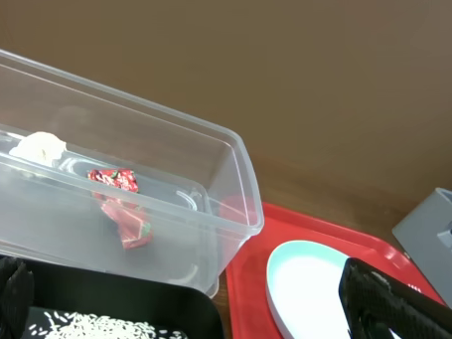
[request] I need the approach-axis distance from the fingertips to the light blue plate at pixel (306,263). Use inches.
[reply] 8.6 in
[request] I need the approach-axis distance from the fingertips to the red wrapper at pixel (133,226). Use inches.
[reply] 5.1 in
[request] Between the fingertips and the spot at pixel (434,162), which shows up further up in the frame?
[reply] the spot at pixel (434,162)
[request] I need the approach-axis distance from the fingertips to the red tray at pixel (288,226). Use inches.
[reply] 11.6 in
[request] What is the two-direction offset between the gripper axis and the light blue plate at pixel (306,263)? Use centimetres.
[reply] 14.3 cm to the right, then 20.6 cm down
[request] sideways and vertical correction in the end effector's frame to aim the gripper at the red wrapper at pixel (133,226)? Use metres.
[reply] 0.040 m to the left, then 0.082 m down
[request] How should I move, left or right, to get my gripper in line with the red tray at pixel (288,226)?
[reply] right
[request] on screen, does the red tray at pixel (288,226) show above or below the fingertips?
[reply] above
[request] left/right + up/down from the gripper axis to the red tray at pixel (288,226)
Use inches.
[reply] 5.6 in to the right, then 8.2 in down
